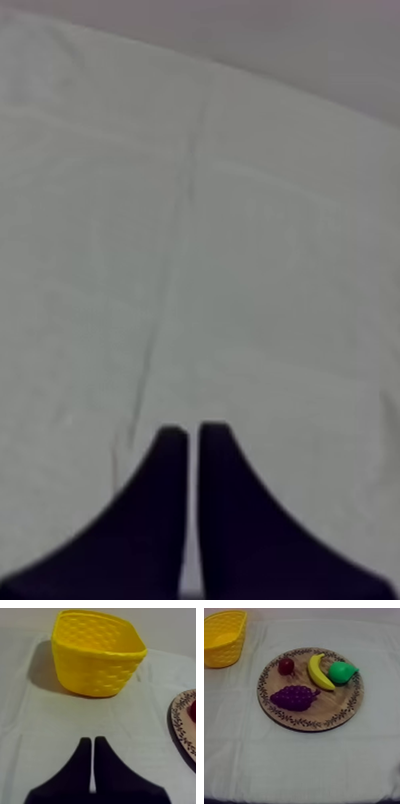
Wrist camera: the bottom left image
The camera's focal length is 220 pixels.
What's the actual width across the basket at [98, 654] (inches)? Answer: That'd be about 6.8 inches.
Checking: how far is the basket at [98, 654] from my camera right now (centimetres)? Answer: Its depth is about 37.2 centimetres.
